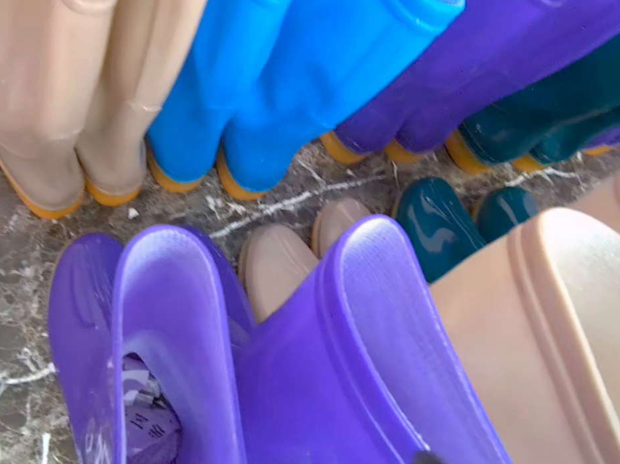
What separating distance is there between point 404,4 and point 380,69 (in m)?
0.045

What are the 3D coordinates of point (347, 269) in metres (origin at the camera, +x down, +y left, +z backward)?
(0.013, -0.012, -0.183)

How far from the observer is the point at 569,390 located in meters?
0.217

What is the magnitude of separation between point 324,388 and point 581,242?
13.6cm

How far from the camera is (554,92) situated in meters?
0.529

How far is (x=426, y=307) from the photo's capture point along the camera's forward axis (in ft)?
0.619

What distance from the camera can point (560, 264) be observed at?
0.232m

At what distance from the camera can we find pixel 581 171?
28.96 inches

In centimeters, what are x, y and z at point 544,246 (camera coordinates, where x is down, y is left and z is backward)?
(0.5, -9.6, -22.6)

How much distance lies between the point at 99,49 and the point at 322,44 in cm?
15.7

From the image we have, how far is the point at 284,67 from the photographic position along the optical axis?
35.0 cm

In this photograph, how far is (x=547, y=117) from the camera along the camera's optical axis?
0.549 metres

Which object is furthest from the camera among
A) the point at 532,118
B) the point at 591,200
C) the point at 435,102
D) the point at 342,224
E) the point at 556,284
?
the point at 532,118

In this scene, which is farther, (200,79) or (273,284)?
(273,284)

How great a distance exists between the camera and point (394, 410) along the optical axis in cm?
16.5

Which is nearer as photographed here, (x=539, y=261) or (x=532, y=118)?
(x=539, y=261)

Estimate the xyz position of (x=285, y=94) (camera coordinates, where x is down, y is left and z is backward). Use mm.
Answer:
(-104, 23, -364)

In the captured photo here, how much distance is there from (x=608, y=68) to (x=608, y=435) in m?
0.381

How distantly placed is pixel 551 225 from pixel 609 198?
0.078 meters

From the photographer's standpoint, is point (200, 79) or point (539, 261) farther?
point (200, 79)

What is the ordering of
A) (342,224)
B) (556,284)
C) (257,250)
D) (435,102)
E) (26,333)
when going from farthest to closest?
(435,102)
(342,224)
(257,250)
(26,333)
(556,284)

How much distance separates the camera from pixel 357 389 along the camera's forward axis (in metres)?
0.170

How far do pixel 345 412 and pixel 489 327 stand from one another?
0.099m
